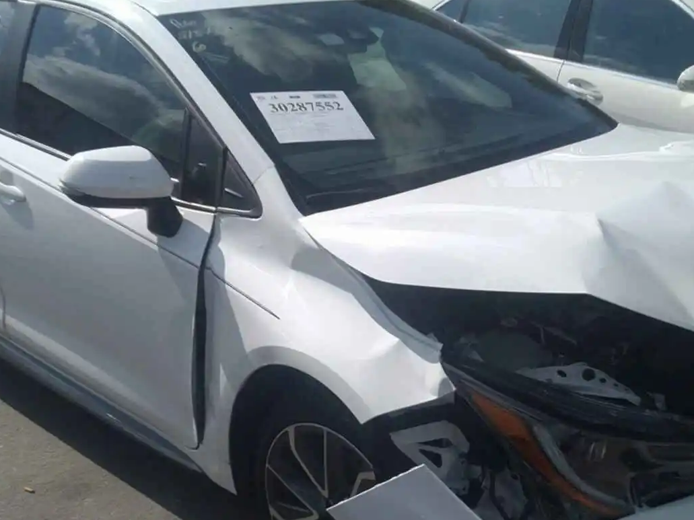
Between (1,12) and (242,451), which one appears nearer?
(242,451)

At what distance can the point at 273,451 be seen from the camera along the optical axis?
270 cm

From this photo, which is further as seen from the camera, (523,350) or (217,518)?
(217,518)

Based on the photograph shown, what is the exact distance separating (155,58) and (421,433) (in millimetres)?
1528

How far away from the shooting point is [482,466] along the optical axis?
2189 mm

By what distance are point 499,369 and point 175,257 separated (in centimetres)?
110

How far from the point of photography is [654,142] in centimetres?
330

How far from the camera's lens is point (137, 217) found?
2982 mm

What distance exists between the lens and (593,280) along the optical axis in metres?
2.22

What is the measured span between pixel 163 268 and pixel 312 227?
0.55 m

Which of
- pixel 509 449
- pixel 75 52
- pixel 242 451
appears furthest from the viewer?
pixel 75 52

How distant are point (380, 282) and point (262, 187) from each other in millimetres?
515

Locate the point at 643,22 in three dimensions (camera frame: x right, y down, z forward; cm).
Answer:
(155, -123, 524)

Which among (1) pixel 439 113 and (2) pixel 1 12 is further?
(2) pixel 1 12

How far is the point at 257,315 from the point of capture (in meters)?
2.61

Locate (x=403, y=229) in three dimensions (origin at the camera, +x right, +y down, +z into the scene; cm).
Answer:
(14, -8, 250)

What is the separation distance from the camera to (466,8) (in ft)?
20.1

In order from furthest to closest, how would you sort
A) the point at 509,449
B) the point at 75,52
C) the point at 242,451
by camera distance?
the point at 75,52 → the point at 242,451 → the point at 509,449

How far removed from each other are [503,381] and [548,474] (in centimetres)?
22

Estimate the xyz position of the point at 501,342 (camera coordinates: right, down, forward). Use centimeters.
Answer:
(38, 20, 241)

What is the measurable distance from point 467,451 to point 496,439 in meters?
0.09

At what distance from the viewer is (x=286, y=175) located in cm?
275

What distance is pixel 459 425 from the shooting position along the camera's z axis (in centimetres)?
218
